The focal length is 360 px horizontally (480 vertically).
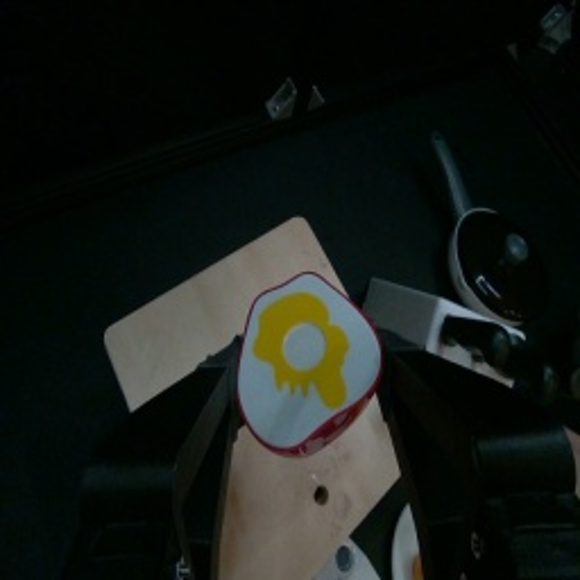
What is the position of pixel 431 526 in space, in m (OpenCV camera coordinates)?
(0.040, 0.050, 0.100)

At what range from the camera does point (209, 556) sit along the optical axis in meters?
0.098

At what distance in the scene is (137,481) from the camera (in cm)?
7.0

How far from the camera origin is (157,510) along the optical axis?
6.9 cm

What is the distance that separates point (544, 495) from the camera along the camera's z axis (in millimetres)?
71

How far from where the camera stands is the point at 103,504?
0.227 ft

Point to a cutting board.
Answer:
[236, 318]

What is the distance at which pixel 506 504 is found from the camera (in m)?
0.071

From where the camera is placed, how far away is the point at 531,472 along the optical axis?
71 mm

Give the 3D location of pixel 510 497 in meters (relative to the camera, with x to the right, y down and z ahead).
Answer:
(0.044, 0.031, 0.071)

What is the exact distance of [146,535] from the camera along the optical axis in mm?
69
